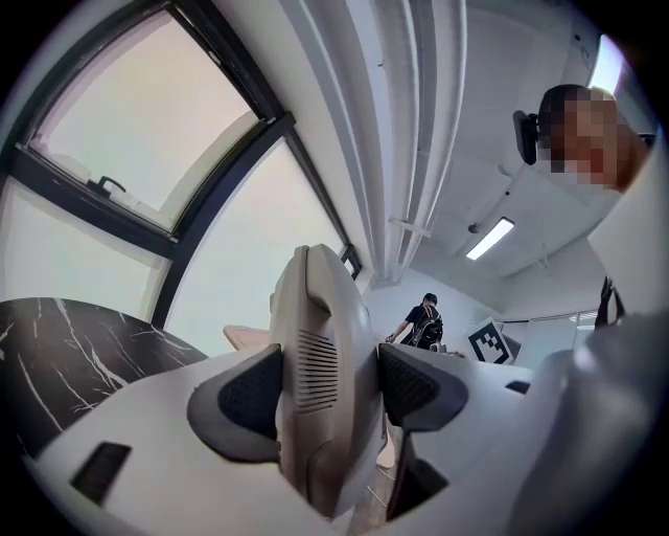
greater camera distance (the point at <286, 241>, the handset located at <315, 366>):
the point at <286, 241>
the point at <466, 200> z distance from camera:
1901 millimetres
the point at <304, 148> depth (from camera):
876 millimetres
viewer distance to the point at <350, 172>:
928 millimetres
camera-to-point at <424, 267> distance:
3490 millimetres
the point at <406, 131> z-depth:
621 millimetres
